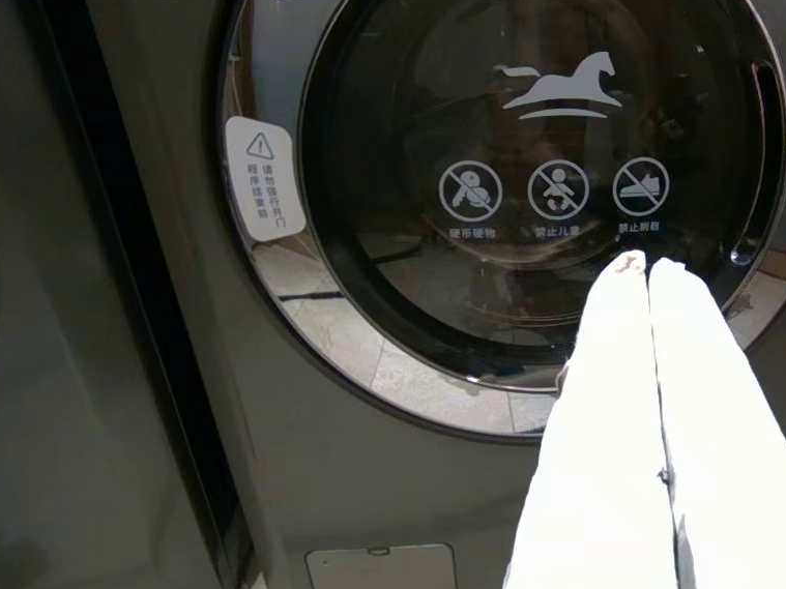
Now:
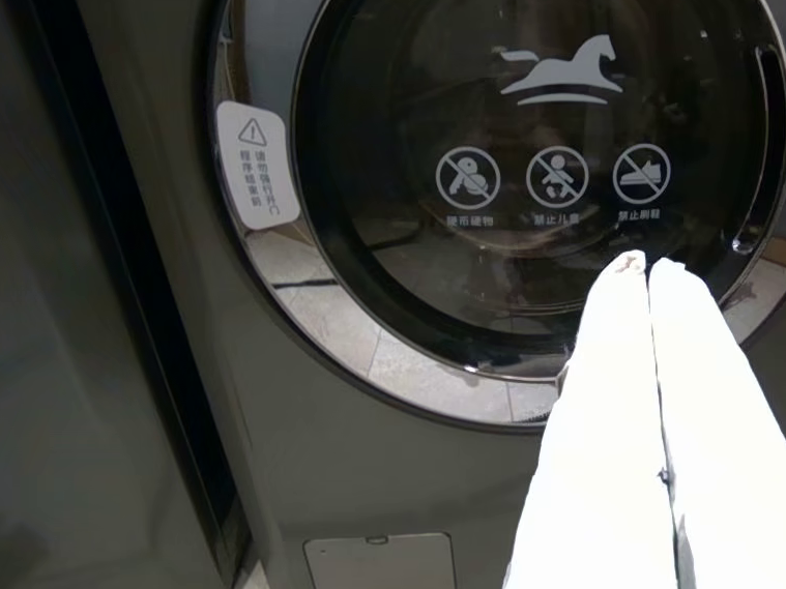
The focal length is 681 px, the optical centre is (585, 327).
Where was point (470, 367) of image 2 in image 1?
[472, 378]
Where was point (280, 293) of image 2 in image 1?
[285, 305]
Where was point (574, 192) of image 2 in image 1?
[574, 204]
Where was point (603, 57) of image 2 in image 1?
[602, 73]
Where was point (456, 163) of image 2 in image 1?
[458, 176]
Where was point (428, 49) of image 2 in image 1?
[431, 66]
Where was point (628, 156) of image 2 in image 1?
[627, 170]
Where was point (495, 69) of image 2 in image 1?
[496, 86]
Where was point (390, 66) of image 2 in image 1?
[395, 83]
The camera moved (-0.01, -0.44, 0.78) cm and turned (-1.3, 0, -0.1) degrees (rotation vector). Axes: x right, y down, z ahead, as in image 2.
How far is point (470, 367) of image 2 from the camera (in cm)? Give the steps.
In image 1: (472, 378)
Lens distortion: small
With the camera's turn undone = (472, 378) rotated by (1.3, 0, 0.1) degrees = (472, 362)
Disparity in y = 362 − 367 = -5 px, too small to triangulate
Depth by eye ≈ 64.4 cm
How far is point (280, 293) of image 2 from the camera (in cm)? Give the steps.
In image 1: (285, 305)
Lens distortion: small
With the camera's turn undone = (285, 305) rotated by (1.3, 0, 0.1) degrees = (285, 289)
Disparity in x = 285 − 280 = 5 px, too small to triangulate
Depth by eye ≈ 57.9 cm
